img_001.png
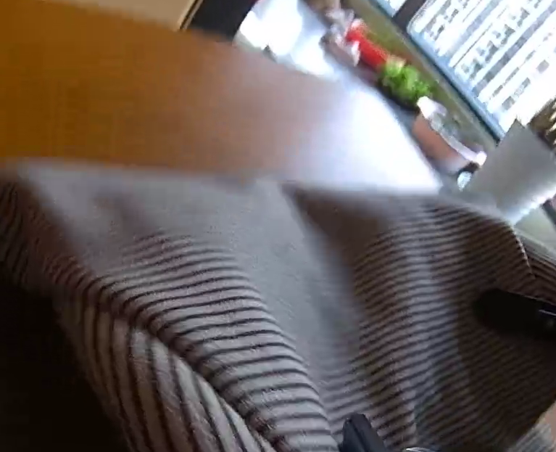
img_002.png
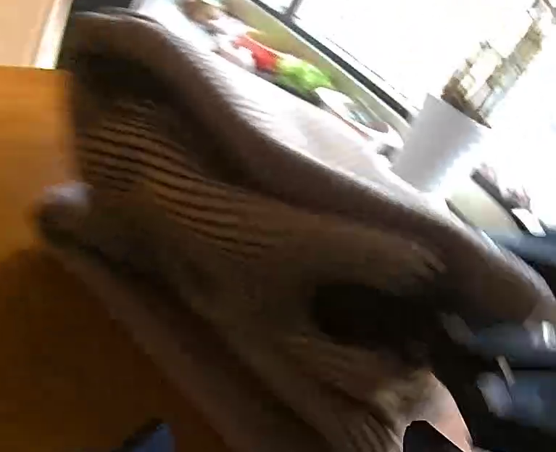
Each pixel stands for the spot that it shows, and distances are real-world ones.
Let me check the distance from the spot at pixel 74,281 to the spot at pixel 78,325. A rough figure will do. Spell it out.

two centimetres

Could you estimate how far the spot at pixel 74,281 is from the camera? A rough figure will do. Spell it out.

twenty-one centimetres

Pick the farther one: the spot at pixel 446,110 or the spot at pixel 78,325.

the spot at pixel 446,110

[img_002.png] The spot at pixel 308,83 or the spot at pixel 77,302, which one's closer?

the spot at pixel 77,302

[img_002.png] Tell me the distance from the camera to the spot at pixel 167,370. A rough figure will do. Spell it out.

nineteen centimetres

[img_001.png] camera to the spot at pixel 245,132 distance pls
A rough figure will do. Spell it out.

thirty-seven centimetres

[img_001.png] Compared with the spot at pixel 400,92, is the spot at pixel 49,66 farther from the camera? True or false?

false

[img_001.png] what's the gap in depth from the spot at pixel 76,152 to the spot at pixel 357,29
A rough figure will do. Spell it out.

two hundred forty-five centimetres

